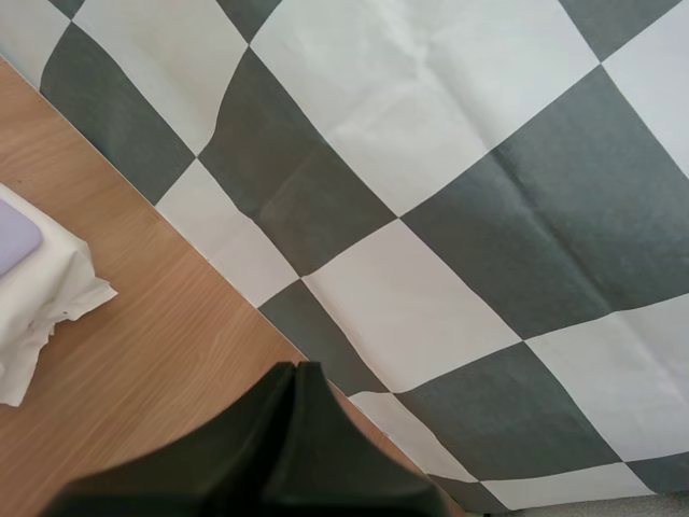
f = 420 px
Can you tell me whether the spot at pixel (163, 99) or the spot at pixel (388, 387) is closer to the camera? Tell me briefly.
The spot at pixel (163, 99) is closest.
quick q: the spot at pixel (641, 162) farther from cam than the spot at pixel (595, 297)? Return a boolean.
false
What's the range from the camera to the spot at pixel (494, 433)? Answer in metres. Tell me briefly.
It's 0.422 m away.
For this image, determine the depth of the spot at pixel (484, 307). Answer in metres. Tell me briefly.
It's roughly 0.343 m from the lens.
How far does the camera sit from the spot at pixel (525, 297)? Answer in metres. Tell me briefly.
About 0.324 m from the camera.
